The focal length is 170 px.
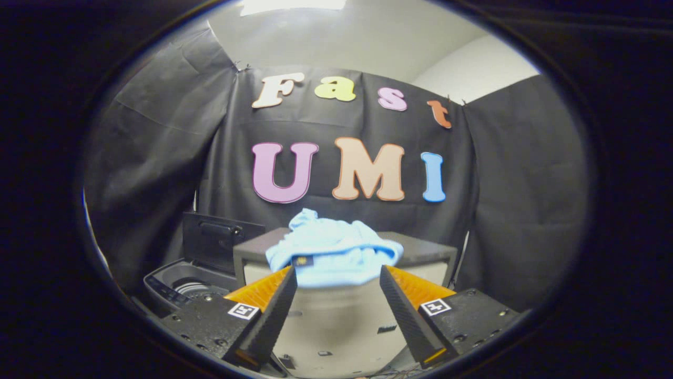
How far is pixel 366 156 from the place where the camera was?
70.7 cm

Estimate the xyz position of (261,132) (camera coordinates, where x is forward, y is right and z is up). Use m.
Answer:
(0.685, -0.364, 0.338)

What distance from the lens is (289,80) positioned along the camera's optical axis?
0.714m

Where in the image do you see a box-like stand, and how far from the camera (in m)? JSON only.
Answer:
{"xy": [420, 252], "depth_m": 0.243}

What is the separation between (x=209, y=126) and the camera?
568 millimetres

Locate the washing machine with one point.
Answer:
(183, 286)

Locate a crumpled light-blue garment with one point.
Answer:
(334, 252)

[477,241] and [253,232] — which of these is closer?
[253,232]

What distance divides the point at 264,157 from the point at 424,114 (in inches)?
35.42

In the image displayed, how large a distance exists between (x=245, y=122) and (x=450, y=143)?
1126 millimetres

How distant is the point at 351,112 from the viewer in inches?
29.09

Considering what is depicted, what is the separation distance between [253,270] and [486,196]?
3.786 feet

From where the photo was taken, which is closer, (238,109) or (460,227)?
(238,109)

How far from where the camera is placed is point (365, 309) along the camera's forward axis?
0.221 metres

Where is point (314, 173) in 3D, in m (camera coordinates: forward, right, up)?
(0.694, -0.106, 0.108)

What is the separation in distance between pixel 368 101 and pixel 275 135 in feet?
1.680

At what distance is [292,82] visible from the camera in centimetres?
71.5

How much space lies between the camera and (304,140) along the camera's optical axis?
694mm

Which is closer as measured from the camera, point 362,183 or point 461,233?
point 362,183

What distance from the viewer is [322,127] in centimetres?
70.7
